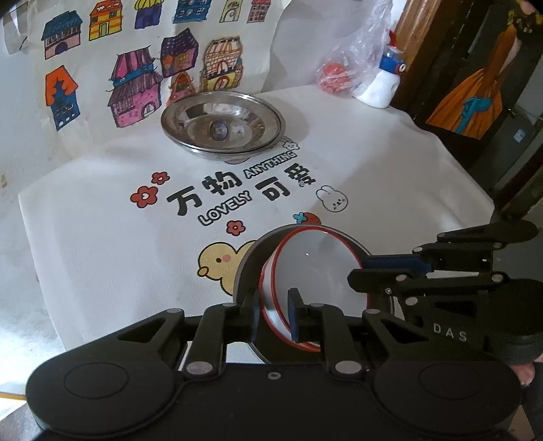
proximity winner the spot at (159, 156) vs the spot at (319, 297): The spot at (319, 297)
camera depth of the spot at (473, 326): 8.0 centimeters
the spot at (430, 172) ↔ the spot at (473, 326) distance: 41.7 centimeters
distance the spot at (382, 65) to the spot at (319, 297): 51.9 centimeters
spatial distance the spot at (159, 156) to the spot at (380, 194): 29.8 centimeters
